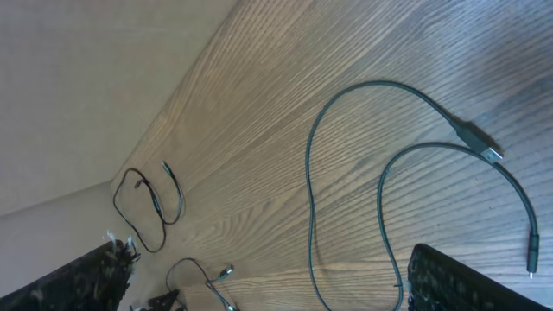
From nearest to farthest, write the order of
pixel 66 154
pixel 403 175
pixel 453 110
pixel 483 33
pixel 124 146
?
pixel 483 33 → pixel 453 110 → pixel 403 175 → pixel 66 154 → pixel 124 146

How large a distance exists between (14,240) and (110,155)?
1.208 feet

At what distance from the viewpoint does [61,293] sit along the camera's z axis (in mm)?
62

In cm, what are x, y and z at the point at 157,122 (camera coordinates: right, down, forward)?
(-24.7, -6.8, 59.3)

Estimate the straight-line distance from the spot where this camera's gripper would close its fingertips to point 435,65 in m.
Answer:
0.246

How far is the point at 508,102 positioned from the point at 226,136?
0.361 metres

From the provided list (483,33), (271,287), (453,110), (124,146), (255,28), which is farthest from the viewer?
(124,146)

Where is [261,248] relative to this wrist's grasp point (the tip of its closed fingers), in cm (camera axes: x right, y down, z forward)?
(-2.2, 13.1, 40.0)

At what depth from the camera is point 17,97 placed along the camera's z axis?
334 mm

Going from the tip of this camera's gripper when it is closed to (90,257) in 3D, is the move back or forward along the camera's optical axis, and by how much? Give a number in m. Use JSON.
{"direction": "back", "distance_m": 0.019}

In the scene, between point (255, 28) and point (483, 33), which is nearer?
point (483, 33)

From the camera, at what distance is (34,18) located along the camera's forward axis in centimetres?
25.4

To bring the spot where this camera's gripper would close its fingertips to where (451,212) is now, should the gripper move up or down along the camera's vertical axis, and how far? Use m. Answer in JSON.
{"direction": "down", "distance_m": 0.024}

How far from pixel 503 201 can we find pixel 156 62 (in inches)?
17.73

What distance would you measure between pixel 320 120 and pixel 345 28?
0.106 metres

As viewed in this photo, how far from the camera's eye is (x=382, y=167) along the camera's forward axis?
0.313m

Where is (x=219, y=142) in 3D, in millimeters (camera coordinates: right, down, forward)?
(-95, -19, 482)

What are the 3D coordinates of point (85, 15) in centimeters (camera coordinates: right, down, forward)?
(-18.8, -13.8, 27.8)

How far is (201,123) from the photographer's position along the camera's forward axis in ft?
1.635

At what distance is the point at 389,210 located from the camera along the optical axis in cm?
32.3

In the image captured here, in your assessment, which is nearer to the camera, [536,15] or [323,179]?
[536,15]

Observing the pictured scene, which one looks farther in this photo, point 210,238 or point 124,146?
point 124,146

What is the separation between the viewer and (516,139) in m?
0.234

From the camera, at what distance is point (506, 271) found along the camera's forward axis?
0.266m

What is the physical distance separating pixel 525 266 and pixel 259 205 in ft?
1.083

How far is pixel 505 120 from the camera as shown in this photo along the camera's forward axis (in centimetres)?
23.4

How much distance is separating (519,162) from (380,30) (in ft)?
0.558
